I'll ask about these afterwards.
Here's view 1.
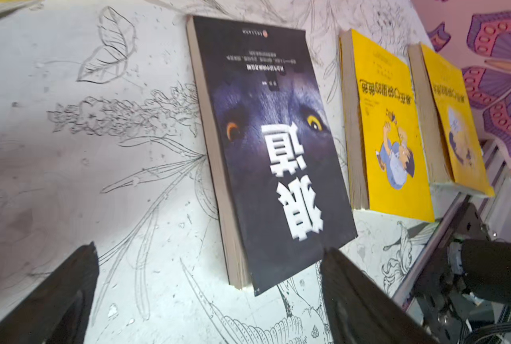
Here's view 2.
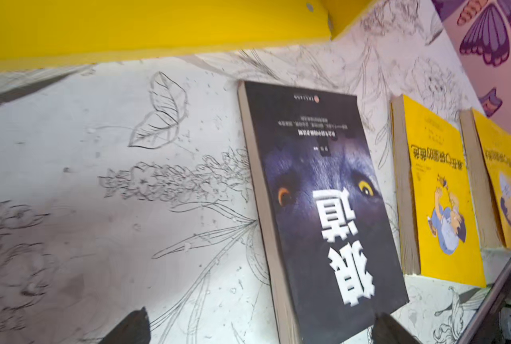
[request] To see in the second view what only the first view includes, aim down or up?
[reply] down
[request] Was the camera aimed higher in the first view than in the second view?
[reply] no
